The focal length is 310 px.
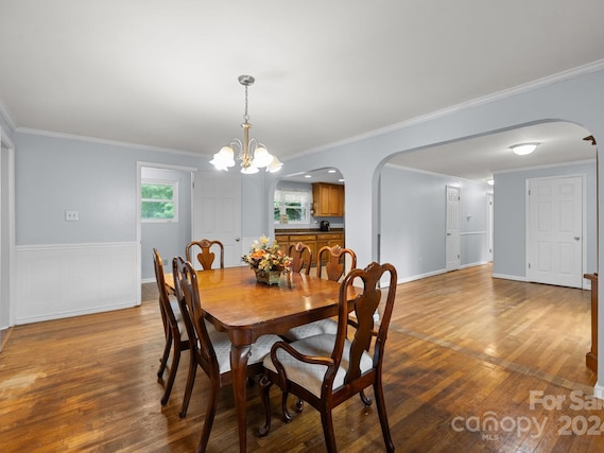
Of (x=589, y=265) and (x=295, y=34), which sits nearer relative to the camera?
(x=295, y=34)

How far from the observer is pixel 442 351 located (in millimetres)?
2943

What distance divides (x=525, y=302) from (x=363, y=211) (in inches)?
116

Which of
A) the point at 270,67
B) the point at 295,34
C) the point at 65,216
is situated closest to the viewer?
the point at 295,34

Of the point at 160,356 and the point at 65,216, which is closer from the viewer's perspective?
the point at 160,356

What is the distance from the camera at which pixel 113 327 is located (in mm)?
3594

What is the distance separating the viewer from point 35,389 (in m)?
2.25

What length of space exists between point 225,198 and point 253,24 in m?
3.64

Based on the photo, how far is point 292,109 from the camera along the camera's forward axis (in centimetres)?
315

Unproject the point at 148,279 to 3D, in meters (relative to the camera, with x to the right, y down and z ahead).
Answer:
(-2.97, 1.02, 6.02)

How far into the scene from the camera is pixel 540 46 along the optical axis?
2024 millimetres

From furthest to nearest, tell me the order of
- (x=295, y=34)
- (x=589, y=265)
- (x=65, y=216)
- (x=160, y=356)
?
(x=589, y=265) → (x=65, y=216) → (x=160, y=356) → (x=295, y=34)

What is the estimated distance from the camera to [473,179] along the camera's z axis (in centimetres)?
798

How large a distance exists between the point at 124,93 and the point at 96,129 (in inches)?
55.6

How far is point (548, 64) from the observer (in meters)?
2.24

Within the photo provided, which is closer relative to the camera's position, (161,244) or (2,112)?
(2,112)

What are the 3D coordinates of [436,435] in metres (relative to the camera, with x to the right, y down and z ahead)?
(0.77, 1.20, 1.81)

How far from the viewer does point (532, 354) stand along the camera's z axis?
113 inches

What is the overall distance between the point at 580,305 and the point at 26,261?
24.3ft

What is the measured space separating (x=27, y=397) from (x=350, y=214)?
137 inches

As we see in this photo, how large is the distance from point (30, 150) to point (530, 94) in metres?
5.29

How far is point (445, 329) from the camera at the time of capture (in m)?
3.52

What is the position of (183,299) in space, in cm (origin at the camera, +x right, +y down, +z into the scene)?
(-69, 42, 181)
